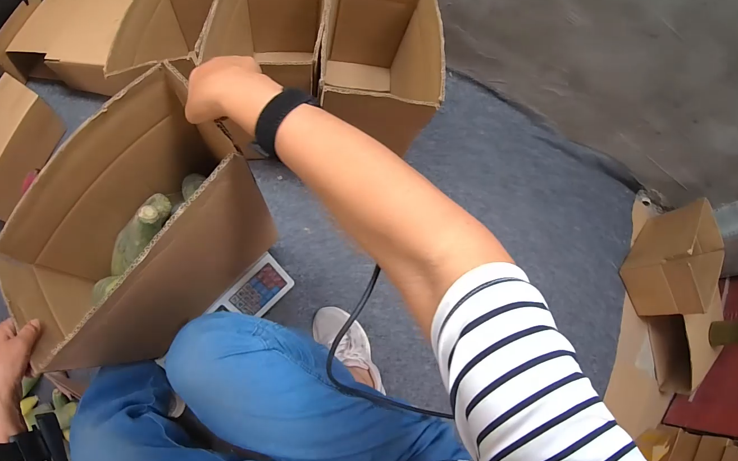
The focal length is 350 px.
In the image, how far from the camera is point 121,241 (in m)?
0.458

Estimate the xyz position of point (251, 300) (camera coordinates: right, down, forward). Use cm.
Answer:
(-23.2, 13.7, 64.6)

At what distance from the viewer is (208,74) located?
26.9 cm

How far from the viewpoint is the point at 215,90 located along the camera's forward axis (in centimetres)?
25.2

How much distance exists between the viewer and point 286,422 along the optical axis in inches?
11.88

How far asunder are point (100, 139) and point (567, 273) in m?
1.030

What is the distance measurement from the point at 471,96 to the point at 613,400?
3.341 feet

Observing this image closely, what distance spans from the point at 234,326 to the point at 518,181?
2.577 feet

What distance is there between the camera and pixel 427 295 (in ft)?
0.687

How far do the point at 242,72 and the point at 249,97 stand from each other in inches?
1.58

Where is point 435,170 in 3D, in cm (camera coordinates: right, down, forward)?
(16.1, -14.7, 82.2)

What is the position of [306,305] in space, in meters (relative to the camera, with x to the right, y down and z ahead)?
(-0.134, 0.158, 0.717)

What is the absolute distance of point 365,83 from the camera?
84.3 cm

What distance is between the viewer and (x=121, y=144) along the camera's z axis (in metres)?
0.374

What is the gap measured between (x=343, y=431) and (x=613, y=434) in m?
0.298

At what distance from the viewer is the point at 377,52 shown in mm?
798

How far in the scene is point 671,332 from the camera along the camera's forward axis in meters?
0.738
